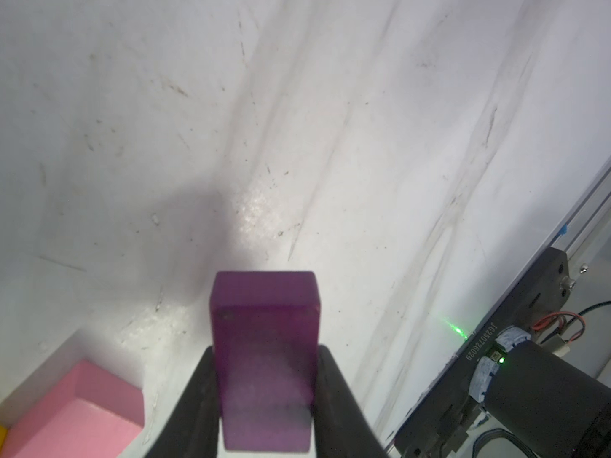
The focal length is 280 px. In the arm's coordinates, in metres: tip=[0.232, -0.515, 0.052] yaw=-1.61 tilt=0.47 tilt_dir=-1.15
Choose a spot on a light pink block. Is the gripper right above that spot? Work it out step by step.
Light pink block: pixel (76, 416)
Going straight down, the gripper lands at: (269, 362)
Gap right in the image ≈ -0.059 m
Gap up in the image ≈ -0.009 m
Image right, in the arm's axes = (cos(yaw), sin(yaw)) = (cos(-1.61), sin(-1.61)) = (-0.039, -0.999)
Image up, in the arm's axes = (-sin(yaw), cos(yaw)) = (0.999, -0.039)
Move = gap right × image right + gap up × image up = -0.059 × (-0.039, -0.999) + (-0.009) × (0.999, -0.039) = (-0.007, 0.059) m
Target = tip + move = (0.232, -0.515) + (-0.007, 0.059) = (0.225, -0.456) m
Distance to move = √((-0.007)² + 0.059²) = 0.059 m
Lined up (within 0.02 m)? 0.059 ≥ 0.02, so no
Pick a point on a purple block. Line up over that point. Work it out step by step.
Purple block: pixel (265, 324)
Going straight down, the gripper lands at: (269, 362)
Gap right in the image ≈ -0.007 m
Gap up in the image ≈ 0.025 m
Image right, in the arm's axes = (cos(yaw), sin(yaw)) = (cos(-1.61), sin(-1.61)) = (-0.039, -0.999)
Image up, in the arm's axes = (-sin(yaw), cos(yaw)) = (0.999, -0.039)
Move = gap right × image right + gap up × image up = -0.007 × (-0.039, -0.999) + 0.025 × (0.999, -0.039) = (0.025, 0.006) m
Target = tip + move = (0.232, -0.515) + (0.025, 0.006) = (0.257, -0.509) m
Distance to move = √(0.025² + 0.006²) = 0.026 m
Lined up already (within 0.02 m)? 0.026 ≥ 0.02, so no
